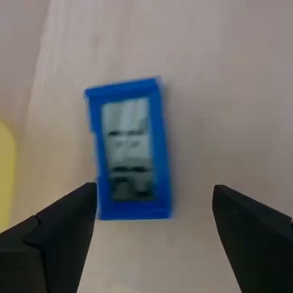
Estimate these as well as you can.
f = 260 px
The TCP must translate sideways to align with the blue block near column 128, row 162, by 10 mm to the left.
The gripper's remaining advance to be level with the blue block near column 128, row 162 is 16 mm.
